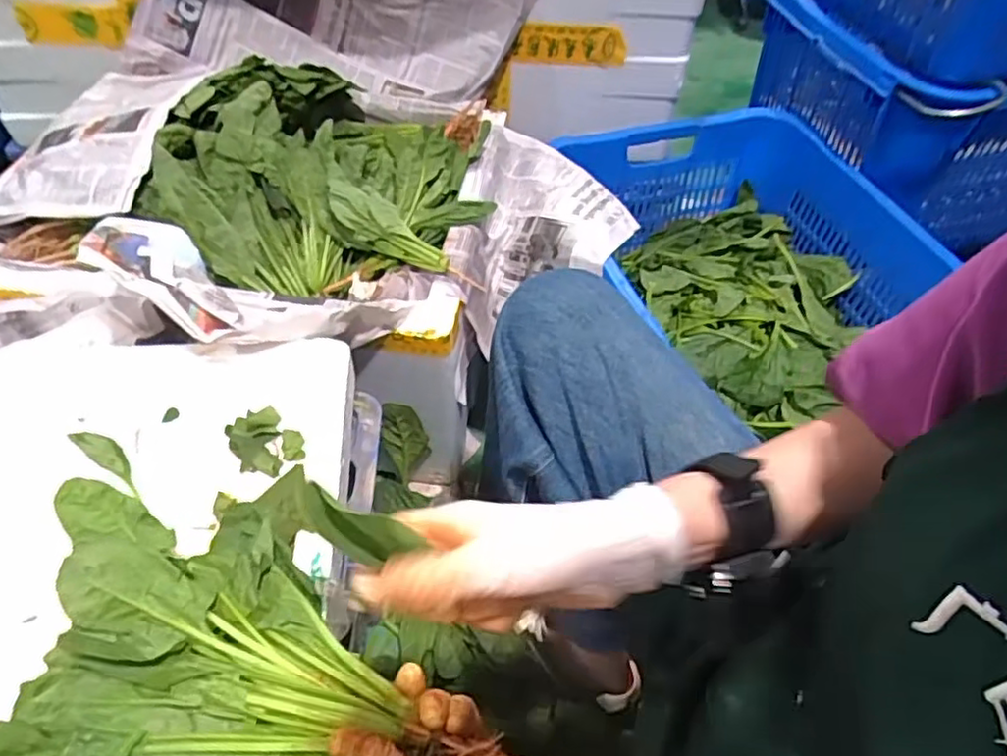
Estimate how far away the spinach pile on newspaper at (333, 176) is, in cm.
81.8
